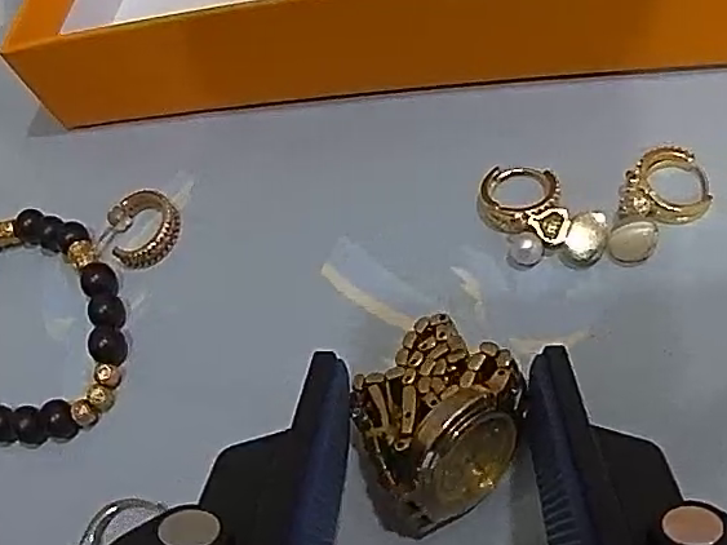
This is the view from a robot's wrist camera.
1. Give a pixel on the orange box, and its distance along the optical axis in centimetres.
x=474, y=35, 15.6 cm
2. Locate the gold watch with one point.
x=443, y=437
